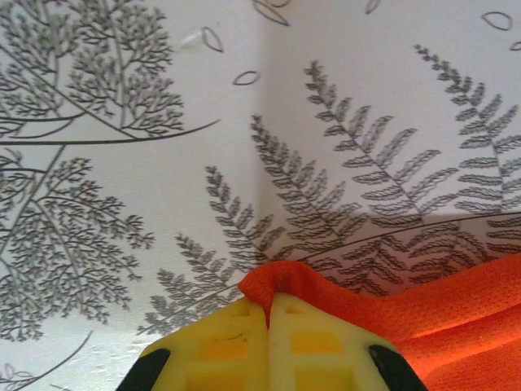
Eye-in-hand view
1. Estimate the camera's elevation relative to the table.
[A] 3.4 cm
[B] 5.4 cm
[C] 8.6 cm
[C]
